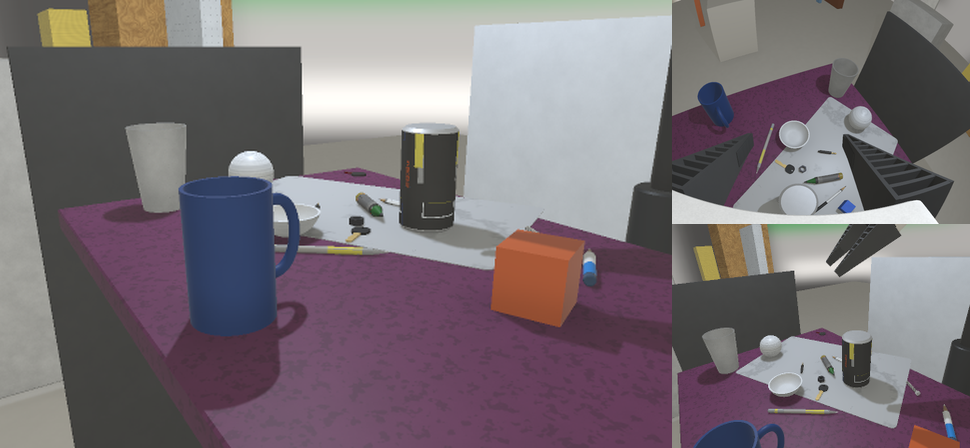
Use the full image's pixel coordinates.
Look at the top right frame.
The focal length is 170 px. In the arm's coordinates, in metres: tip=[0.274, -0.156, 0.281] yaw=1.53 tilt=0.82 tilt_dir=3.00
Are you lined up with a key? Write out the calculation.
Key: at (786, 167)
Spot straight below the gripper: (791, 180)
Error right in the picture ≈ -0.012 m
Error up in the picture ≈ 0.032 m
Picture right, in the arm's axes = (cos(yaw), sin(yaw)) = (cos(1.53), sin(1.53)) = (0.041, 0.999)
Picture up, in the arm's axes = (-sin(yaw), cos(yaw)) = (-0.999, 0.041)
Move = error right * picture right + error up * picture up = -0.012 * (0.041, 0.999) + 0.032 * (-0.999, 0.041) = (-0.032, -0.011) m
New position = tip + move = (0.274, -0.156) + (-0.032, -0.011) = (0.242, -0.167) m
Length of the move = sqrt((-0.032)^2 + (-0.011)^2) = 0.034 m
Lined up (within 0.02 m)? 0.034 >= 0.02, so no
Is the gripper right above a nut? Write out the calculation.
Nut: at (802, 166)
Spot straight below the gripper: (791, 180)
Error right in the picture ≈ 0.027 m
Error up in the picture ≈ 0.035 m
Picture right, in the arm's axes = (cos(yaw), sin(yaw)) = (cos(1.53), sin(1.53)) = (0.041, 0.999)
Picture up, in the arm's axes = (-sin(yaw), cos(yaw)) = (-0.999, 0.041)
Move = error right * picture right + error up * picture up = 0.027 * (0.041, 0.999) + 0.035 * (-0.999, 0.041) = (-0.034, 0.028) m
New position = tip + move = (0.274, -0.156) + (-0.034, 0.028) = (0.240, -0.128) m
Length of the move = sqrt((-0.034)^2 + 0.028^2) = 0.044 m
Lined up (within 0.02 m)? 0.044 >= 0.02, so no
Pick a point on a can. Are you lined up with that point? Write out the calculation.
Can: at (798, 200)
Spot straight below the gripper: (791, 180)
Error right in the picture ≈ 0.010 m
Error up in the picture ≈ -0.052 m
Picture right, in the arm's axes = (cos(yaw), sin(yaw)) = (cos(1.53), sin(1.53)) = (0.041, 0.999)
Picture up, in the arm's axes = (-sin(yaw), cos(yaw)) = (-0.999, 0.041)
Move = error right * picture right + error up * picture up = 0.010 * (0.041, 0.999) + (-0.052) * (-0.999, 0.041) = (0.052, 0.008) m
New position = tip + move = (0.274, -0.156) + (0.052, 0.008) = (0.326, -0.148) m
Length of the move = sqrt(0.052^2 + 0.008^2) = 0.053 m
Lined up (within 0.02 m)? 0.053 >= 0.02, so no
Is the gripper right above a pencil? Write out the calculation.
Pencil: at (830, 199)
Spot straight below the gripper: (791, 180)
Error right in the picture ≈ 0.091 m
Error up in the picture ≈ -0.047 m
Picture right, in the arm's axes = (cos(yaw), sin(yaw)) = (cos(1.53), sin(1.53)) = (0.041, 0.999)
Picture up, in the arm's axes = (-sin(yaw), cos(yaw)) = (-0.999, 0.041)
Move = error right * picture right + error up * picture up = 0.091 * (0.041, 0.999) + (-0.047) * (-0.999, 0.041) = (0.051, 0.089) m
New position = tip + move = (0.274, -0.156) + (0.051, 0.089) = (0.325, -0.067) m
Length of the move = sqrt(0.051^2 + 0.089^2) = 0.103 m
Lined up (within 0.02 m)? 0.103 >= 0.02, so no
